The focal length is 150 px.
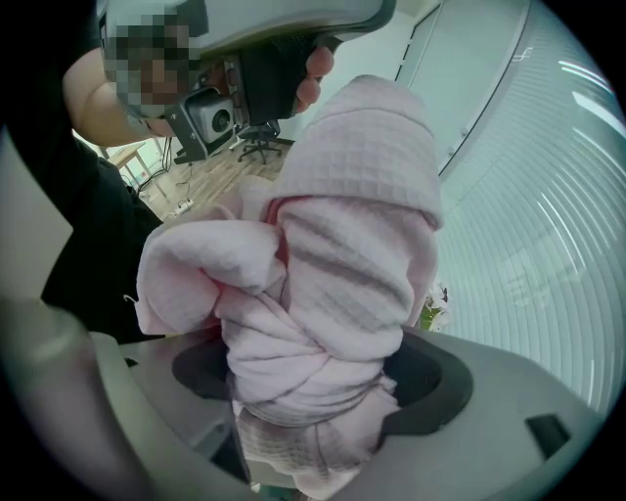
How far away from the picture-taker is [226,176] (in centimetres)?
163.3

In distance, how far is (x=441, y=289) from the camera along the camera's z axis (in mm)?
298

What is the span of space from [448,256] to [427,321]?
243 millimetres

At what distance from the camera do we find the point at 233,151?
6.485ft

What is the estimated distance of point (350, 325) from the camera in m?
0.064

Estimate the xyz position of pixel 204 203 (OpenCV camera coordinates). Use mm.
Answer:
(-1203, -528, 1373)

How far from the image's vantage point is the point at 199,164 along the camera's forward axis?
1701 millimetres

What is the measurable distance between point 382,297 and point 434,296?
14.22 inches

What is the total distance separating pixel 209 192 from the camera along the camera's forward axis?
1457mm

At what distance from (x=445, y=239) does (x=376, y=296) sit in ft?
1.819

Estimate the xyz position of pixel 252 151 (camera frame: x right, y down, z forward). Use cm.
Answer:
(-90.2, -146.6, 184.3)

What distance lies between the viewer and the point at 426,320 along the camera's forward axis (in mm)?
288

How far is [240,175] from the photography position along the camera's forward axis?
1.675 m

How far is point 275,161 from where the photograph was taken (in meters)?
1.939

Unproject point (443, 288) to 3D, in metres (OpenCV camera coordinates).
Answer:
(0.327, 0.094, 0.299)
